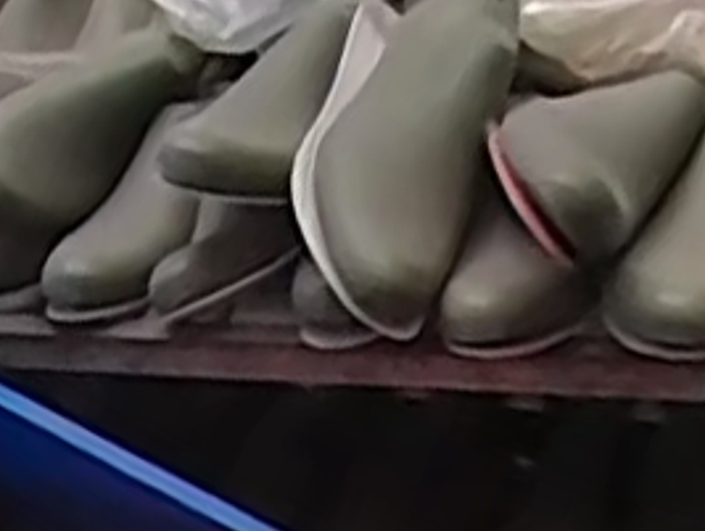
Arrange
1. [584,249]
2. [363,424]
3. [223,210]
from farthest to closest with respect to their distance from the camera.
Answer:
[363,424] → [223,210] → [584,249]

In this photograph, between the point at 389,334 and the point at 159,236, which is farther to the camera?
the point at 159,236

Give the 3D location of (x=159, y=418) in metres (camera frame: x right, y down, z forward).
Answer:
(-0.170, 0.136, 1.354)

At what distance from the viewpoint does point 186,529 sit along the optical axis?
94.6 centimetres

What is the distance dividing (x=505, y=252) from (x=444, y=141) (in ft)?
0.258

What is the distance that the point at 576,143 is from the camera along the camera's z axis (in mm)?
859

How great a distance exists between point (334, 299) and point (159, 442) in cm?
53.6

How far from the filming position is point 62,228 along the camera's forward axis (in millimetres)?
1006

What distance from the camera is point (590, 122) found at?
2.933ft

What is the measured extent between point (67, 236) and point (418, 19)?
0.901ft

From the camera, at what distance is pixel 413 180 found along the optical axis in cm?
86.6

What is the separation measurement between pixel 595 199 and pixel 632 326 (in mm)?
77

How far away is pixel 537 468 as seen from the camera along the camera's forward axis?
1.281 m

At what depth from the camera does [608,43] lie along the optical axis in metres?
1.046

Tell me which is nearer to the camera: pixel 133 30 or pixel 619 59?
pixel 619 59

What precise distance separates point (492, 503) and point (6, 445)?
49.9 centimetres

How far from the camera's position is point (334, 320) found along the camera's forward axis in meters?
0.895

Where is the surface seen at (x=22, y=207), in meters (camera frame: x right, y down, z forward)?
(-0.212, -0.037, 0.977)

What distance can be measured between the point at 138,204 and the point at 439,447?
0.400 m

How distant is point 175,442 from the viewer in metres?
1.366

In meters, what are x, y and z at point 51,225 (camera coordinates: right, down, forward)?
(-0.198, -0.026, 1.000)

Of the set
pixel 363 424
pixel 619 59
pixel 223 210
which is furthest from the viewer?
pixel 363 424

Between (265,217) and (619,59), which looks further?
(619,59)
